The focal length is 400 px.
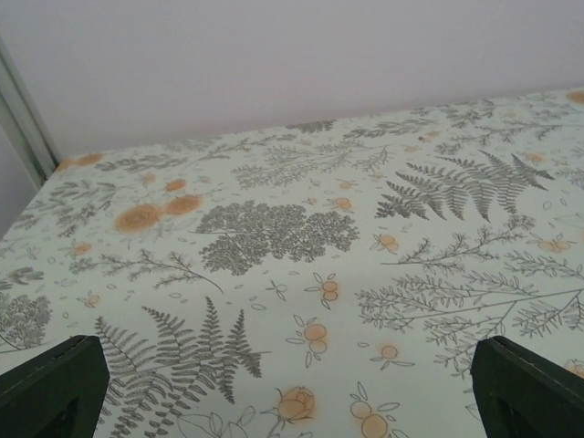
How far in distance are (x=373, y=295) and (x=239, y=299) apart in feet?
0.282

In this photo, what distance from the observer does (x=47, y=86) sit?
16.80 inches

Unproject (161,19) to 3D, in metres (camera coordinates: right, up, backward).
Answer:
(-0.133, 0.203, -0.396)

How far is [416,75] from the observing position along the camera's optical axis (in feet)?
1.495

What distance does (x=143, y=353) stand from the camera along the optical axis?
230mm

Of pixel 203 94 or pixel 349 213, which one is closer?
pixel 349 213

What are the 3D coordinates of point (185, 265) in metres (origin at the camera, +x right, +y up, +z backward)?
(-0.078, -0.034, -0.288)

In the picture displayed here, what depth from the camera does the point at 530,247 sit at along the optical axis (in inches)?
10.60

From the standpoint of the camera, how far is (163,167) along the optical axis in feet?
1.365

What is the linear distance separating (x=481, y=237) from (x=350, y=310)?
0.375 ft

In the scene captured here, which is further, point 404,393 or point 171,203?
point 171,203

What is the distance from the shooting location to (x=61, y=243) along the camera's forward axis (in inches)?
12.79

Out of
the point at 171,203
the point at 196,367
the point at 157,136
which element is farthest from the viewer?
the point at 157,136

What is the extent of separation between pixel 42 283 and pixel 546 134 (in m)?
0.466

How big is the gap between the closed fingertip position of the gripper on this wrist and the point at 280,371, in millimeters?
127

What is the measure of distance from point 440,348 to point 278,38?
34.3 cm

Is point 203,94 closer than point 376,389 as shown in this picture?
No

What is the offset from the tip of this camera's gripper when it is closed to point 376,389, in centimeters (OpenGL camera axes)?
(4.3, -5.2, -10.5)

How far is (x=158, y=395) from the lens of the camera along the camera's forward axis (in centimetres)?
20.8

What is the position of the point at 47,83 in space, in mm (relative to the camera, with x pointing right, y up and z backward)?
(-270, 150, -425)

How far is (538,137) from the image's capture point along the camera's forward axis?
38.8 centimetres

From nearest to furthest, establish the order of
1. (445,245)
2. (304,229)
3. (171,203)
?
(445,245)
(304,229)
(171,203)

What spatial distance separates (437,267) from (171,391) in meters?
0.180

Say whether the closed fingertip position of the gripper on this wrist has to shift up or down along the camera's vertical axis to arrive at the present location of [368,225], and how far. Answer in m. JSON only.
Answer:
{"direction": "up", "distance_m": 0.029}

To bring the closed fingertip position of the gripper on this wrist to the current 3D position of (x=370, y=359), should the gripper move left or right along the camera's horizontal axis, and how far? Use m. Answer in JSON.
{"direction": "right", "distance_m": 0.043}

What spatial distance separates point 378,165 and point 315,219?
99 millimetres

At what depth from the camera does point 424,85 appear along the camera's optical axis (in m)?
0.464
